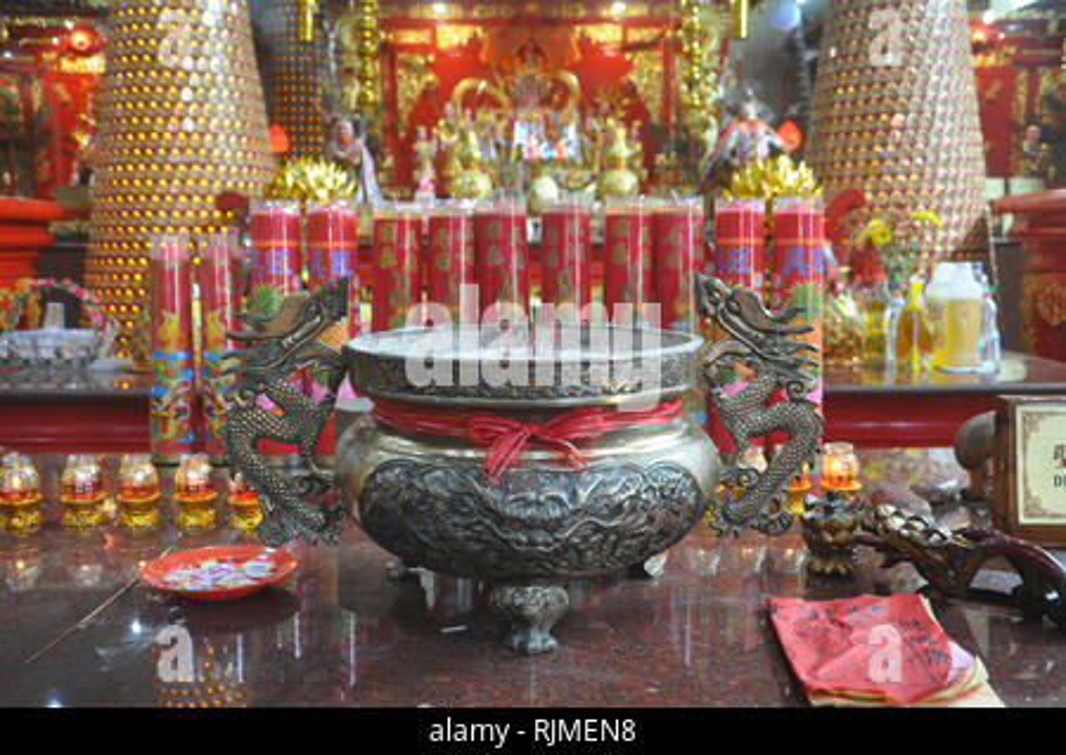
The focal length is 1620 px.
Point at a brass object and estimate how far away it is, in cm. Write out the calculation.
Location: (527, 429)
Edge pixels: (228, 443), (816, 448)
Apparent size = √((816 − 228)² + (448 − 443)²) = 588 px
Real size ≈ 50.1 cm
Distance from the camera = focal length × real size / apparent size = 1620 × 50.1 / 588 = 138.0 cm
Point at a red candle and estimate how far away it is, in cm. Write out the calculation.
Location: (737, 273)
Edge pixels: (726, 450), (742, 199)
Apparent size = √((742 − 726)² + (450 − 199)²) = 252 px
Real size ≈ 29.6 cm
Distance from the camera = focal length × real size / apparent size = 1620 × 29.6 / 252 = 190.3 cm
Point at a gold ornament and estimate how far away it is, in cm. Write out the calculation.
Location: (773, 181)
Edge pixels: (730, 181), (816, 178)
Apparent size = √((816 − 730)² + (181 − 178)²) = 86 px
Real size ≈ 10.4 cm
Distance from the camera = focal length × real size / apparent size = 1620 × 10.4 / 86 = 195.9 cm
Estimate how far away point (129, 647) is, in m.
1.387
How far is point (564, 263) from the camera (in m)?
1.903
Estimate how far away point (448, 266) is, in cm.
192.6
